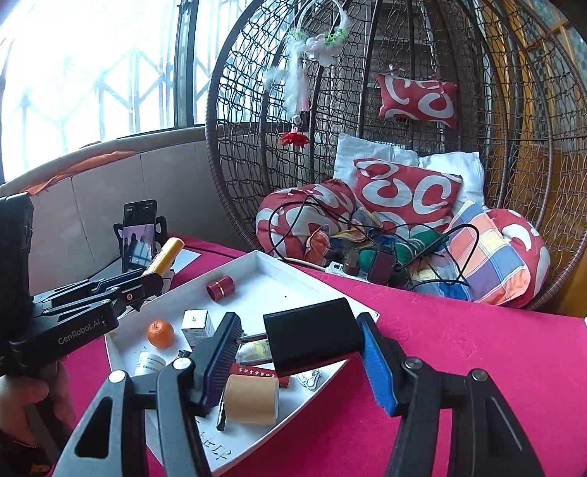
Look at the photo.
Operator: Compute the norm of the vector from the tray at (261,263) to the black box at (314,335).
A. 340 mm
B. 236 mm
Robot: A.
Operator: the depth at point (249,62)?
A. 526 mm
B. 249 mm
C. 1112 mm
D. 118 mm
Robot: A.
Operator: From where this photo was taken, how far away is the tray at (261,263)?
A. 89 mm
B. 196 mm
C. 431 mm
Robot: C.
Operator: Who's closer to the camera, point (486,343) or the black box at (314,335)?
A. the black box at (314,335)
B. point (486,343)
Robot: A.
